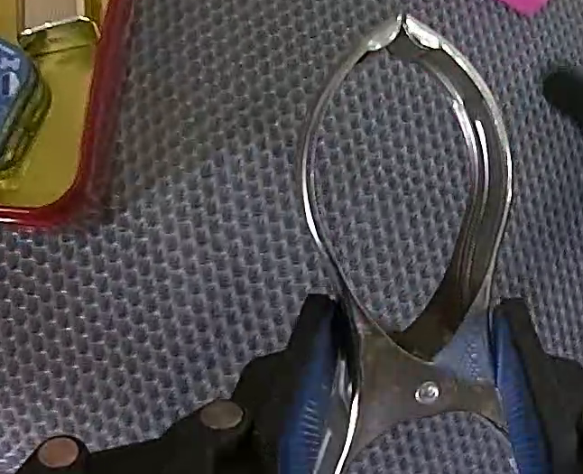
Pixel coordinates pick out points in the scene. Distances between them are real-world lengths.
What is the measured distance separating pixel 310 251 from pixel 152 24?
0.304ft

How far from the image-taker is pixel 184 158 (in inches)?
6.85

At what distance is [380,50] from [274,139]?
0.231ft

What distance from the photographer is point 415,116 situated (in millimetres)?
191

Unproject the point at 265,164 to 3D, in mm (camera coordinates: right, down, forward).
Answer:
(-9, -23, 179)

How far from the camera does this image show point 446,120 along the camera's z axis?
194 mm

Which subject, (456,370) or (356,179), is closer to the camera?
(456,370)

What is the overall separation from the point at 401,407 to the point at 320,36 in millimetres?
132

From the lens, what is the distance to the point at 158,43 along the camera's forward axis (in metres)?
0.175

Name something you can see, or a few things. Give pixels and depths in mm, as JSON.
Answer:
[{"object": "shiny metal clamp", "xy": [427, 392], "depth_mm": 110}]

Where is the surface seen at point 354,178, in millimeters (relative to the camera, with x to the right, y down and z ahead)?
(21, -20, 185)

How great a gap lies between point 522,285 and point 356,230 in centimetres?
6.8

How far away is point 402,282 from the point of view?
0.185 meters

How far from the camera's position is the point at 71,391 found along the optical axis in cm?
16.1

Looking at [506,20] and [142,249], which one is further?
[506,20]

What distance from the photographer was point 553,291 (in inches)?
7.76

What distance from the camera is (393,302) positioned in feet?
0.604

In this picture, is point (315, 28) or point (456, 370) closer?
point (456, 370)
